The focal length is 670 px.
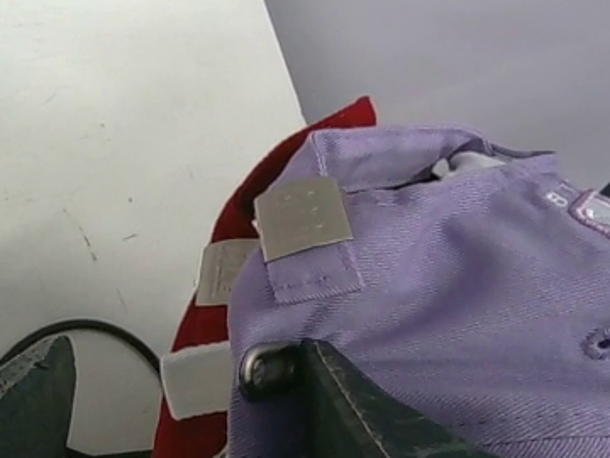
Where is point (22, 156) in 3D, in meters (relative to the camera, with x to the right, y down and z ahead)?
(-0.144, -0.037, 0.327)

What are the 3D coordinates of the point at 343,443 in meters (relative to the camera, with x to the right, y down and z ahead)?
(0.006, 0.032, 0.099)

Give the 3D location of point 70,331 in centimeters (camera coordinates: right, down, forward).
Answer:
(-12.0, 5.2, 32.6)

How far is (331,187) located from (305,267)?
0.02 meters

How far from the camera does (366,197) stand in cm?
17.9

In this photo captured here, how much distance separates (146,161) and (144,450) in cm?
17.2

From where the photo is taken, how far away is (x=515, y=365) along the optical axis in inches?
6.04

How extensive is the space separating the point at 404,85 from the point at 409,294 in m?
0.46

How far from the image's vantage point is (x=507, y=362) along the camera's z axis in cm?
15.4

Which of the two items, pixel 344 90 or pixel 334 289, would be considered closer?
pixel 334 289

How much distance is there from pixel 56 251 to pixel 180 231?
0.324ft

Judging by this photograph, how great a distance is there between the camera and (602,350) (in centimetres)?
15.6

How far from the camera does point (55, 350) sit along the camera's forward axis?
0.418 feet

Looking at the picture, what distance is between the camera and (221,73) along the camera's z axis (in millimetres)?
493

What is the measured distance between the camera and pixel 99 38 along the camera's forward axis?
0.39 m

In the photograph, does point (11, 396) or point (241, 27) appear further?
point (241, 27)

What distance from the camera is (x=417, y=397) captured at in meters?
0.14

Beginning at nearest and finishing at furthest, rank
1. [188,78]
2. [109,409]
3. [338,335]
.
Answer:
[338,335] → [109,409] → [188,78]

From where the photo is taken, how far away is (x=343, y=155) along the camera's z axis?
0.603 feet

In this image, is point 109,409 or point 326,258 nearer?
point 326,258

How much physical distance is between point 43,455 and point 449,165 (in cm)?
13.5

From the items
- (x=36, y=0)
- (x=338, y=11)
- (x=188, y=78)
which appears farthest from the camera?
(x=338, y=11)

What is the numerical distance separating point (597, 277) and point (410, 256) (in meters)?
0.04
